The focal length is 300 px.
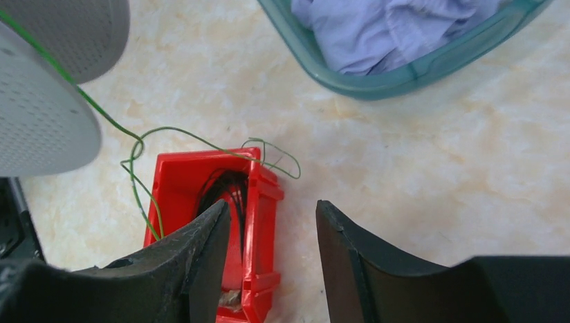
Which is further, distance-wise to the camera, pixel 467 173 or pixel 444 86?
pixel 444 86

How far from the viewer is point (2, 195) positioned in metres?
0.489

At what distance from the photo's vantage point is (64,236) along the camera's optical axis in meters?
0.436

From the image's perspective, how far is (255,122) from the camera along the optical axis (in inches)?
15.09

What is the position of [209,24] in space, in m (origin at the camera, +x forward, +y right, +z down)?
(0.457, -0.115, -0.210)

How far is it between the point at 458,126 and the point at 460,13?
0.354 ft

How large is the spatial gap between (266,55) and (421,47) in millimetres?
197

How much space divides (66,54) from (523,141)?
0.370m

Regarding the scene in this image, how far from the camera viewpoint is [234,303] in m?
0.303

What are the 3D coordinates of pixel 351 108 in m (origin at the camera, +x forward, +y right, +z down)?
(0.347, 0.076, -0.061)

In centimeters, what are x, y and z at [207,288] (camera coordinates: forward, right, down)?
(9.9, -2.6, 4.2)

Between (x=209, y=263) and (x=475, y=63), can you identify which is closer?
(x=209, y=263)

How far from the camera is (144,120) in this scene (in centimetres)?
44.8

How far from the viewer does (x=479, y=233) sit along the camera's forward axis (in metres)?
0.274

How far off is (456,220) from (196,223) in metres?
0.263

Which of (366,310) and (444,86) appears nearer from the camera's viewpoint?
(366,310)

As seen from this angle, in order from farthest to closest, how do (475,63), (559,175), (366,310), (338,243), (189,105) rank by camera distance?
(189,105)
(475,63)
(559,175)
(338,243)
(366,310)

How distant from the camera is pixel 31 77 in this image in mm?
88

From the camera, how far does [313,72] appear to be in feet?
0.918

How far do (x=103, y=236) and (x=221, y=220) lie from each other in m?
0.378

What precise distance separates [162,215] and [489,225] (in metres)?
0.318

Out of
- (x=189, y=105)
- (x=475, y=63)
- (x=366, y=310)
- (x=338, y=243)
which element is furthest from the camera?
(x=189, y=105)

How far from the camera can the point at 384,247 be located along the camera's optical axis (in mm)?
87
